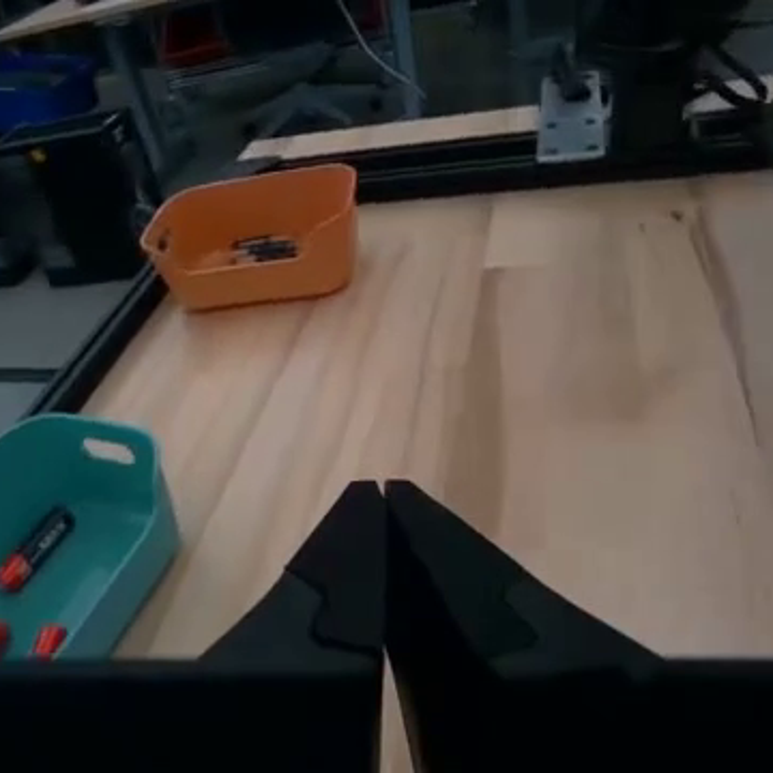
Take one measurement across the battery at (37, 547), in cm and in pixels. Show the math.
Real span ≈ 4.8 cm
Endpoints: (3, 586), (68, 512)
Span in pixels = √((68 − 3)² + (586 − 512)²) = 98 px
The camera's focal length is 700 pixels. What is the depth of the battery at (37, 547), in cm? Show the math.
Depth = focal length × real span ÷ span in pixels = 700 × 4.8 ÷ 98 = 34.3 cm
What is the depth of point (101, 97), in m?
3.23
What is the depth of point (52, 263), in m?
2.57
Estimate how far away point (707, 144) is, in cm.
50.4
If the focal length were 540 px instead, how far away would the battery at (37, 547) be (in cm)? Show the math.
Depth = focal length × real span ÷ span in pixels = 540 × 4.8 ÷ 98 = 26.4 cm
